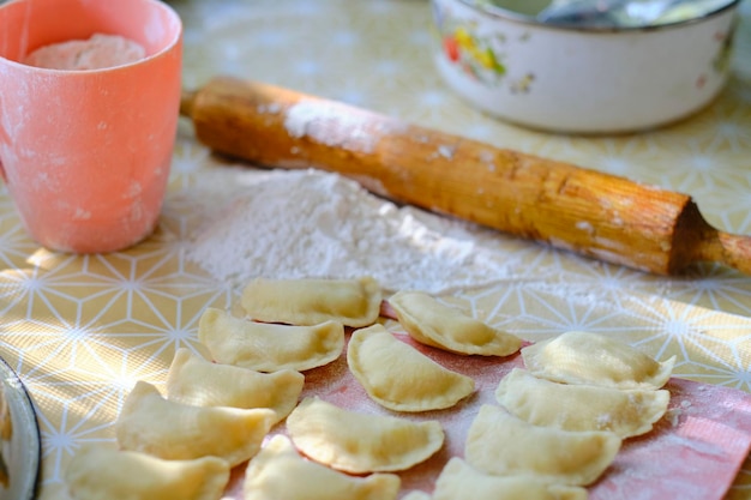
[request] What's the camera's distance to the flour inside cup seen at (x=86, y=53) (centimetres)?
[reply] 64.7
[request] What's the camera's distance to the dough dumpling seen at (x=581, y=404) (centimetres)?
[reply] 54.2
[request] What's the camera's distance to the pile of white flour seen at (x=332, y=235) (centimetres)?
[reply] 65.1
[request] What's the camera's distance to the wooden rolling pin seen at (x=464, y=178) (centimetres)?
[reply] 66.9
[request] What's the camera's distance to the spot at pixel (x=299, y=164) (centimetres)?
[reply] 71.3
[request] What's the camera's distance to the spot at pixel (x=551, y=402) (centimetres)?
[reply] 54.4
